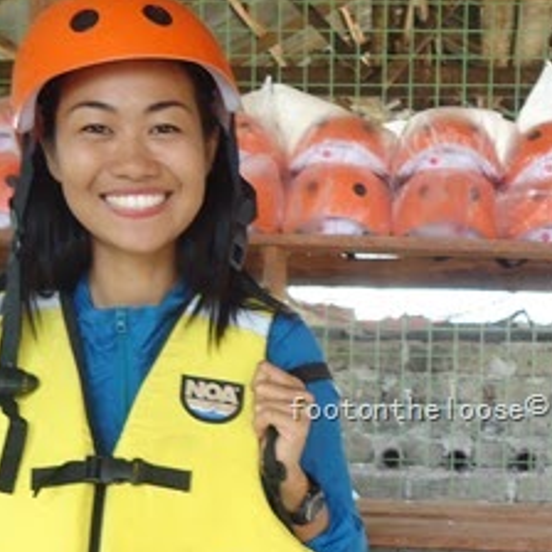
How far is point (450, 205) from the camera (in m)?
2.23
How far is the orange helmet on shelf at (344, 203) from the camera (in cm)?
223.4
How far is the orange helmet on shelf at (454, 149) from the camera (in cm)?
230.9
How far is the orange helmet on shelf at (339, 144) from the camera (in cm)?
230.9
